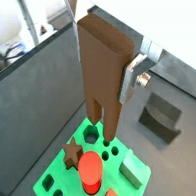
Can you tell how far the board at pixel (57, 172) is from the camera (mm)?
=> Approximately 331 mm
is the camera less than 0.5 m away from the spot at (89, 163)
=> Yes
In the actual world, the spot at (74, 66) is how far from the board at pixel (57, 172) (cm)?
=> Approximately 28.9 cm
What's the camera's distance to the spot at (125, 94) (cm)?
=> Approximately 12.9 cm
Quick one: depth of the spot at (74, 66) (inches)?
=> Approximately 18.6 in
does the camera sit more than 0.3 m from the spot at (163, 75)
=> Yes
